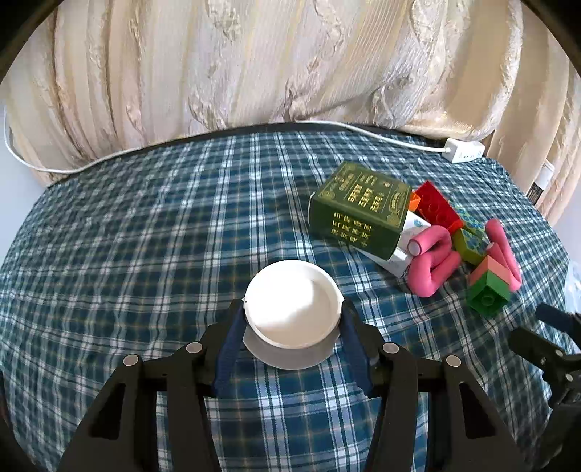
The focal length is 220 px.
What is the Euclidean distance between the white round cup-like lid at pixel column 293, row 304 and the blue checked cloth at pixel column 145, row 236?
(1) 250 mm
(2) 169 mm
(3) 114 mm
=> 2
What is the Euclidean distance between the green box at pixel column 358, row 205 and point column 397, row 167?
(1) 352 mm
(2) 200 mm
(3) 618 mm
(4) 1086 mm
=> 2
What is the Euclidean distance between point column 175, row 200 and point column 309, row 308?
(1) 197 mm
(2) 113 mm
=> 1
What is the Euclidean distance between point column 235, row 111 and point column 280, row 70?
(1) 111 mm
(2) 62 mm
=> 1
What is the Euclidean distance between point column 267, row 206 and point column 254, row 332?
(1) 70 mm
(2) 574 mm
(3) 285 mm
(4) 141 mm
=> 4
